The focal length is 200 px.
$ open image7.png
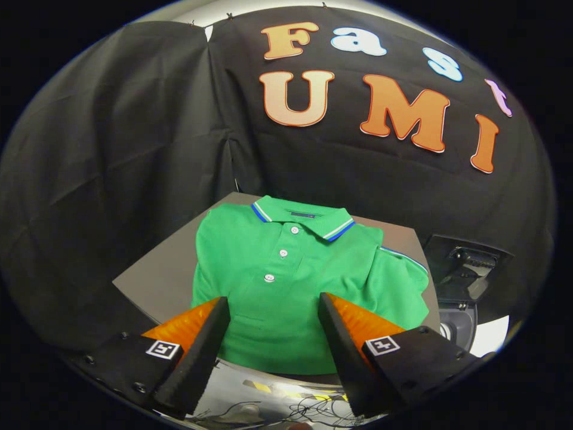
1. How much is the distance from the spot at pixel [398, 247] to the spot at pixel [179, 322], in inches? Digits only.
12.3
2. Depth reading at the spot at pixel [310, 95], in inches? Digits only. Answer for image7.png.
26.7
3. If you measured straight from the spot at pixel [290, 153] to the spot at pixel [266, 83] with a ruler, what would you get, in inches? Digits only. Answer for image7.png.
16.4
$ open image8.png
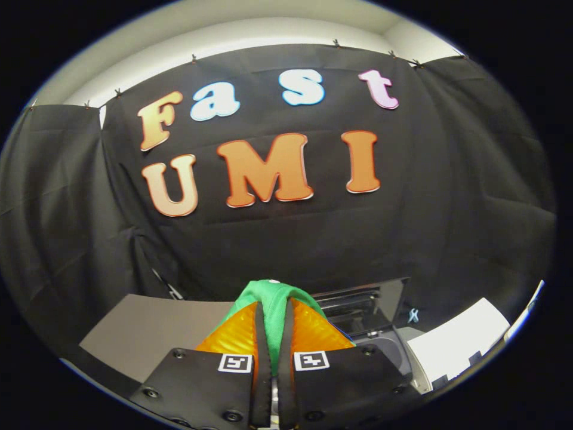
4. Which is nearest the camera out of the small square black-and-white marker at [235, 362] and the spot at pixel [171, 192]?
small square black-and-white marker at [235, 362]
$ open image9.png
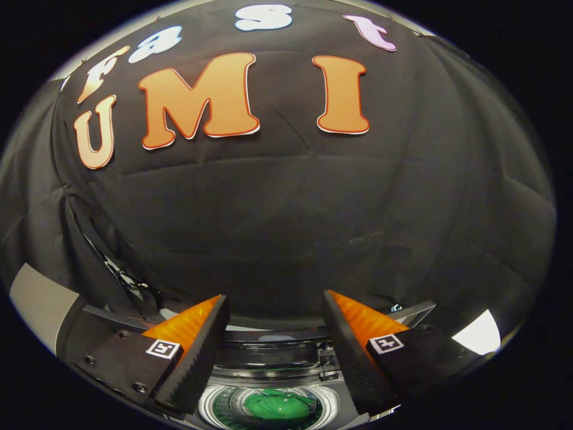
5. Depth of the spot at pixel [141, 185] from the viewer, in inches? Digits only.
21.2
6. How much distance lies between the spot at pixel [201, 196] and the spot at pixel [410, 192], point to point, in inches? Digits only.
28.2
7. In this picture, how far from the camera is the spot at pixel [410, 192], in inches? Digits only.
23.5
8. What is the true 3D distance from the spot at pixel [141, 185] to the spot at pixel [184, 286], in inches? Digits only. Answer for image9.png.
24.2
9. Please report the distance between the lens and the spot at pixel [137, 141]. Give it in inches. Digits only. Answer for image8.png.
29.3
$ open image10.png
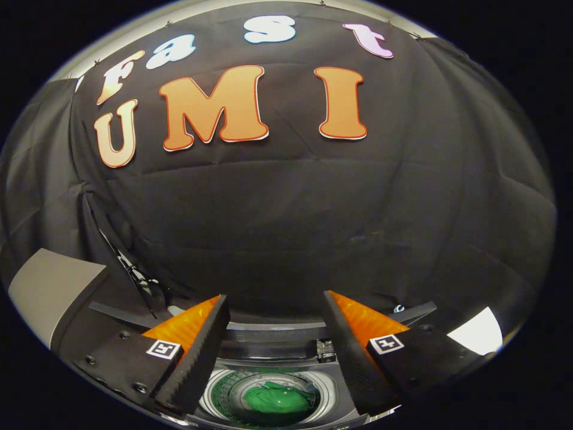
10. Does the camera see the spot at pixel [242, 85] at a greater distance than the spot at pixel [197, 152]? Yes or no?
no
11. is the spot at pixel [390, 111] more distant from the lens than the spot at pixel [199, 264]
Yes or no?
no
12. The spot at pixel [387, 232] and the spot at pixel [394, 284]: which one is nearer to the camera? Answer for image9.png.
spot at pixel [387, 232]
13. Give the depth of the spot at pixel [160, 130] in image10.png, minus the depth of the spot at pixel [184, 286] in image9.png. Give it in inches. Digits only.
-11.7
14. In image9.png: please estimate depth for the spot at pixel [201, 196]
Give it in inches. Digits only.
22.6
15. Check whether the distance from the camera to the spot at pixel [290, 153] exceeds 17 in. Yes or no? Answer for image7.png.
yes
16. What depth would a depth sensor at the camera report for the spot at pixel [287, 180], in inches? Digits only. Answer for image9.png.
22.3
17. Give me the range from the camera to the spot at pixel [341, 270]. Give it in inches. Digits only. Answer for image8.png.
36.7
